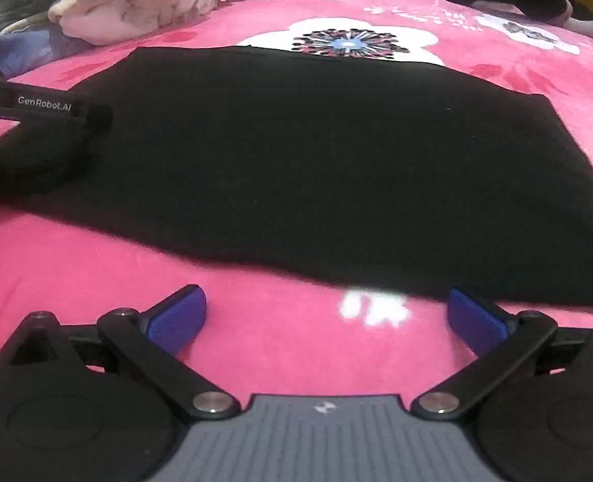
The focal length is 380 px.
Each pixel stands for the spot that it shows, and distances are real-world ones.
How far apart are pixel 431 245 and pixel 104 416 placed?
0.152 m

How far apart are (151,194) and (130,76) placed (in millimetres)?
199

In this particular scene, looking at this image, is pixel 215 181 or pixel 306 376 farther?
pixel 215 181

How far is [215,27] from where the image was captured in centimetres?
48.0

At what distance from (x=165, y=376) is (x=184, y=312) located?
4.9cm

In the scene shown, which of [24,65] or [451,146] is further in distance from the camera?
[24,65]

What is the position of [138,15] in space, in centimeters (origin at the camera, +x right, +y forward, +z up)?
(-24.8, 47.7, 33.3)

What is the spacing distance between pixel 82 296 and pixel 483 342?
159 mm

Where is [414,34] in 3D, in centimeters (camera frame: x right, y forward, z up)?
(15.9, 45.6, 28.1)

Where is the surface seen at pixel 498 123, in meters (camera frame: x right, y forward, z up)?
(0.158, 0.263, 0.090)

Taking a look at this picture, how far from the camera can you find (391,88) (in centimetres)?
29.7

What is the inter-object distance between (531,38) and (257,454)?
74.2 centimetres

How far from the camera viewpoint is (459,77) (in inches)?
12.74

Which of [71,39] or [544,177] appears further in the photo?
[71,39]

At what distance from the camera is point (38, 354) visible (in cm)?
7.5

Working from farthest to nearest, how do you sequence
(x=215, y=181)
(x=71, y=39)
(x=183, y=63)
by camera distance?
(x=71, y=39)
(x=183, y=63)
(x=215, y=181)

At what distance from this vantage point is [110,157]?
0.229 metres

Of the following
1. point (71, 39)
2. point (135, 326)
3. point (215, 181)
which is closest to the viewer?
point (135, 326)

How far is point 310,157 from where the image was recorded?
0.223 metres

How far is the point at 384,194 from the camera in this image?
19.7cm

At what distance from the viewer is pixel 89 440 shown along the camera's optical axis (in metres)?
0.047

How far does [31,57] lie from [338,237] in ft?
1.678

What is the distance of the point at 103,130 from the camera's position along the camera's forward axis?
244mm
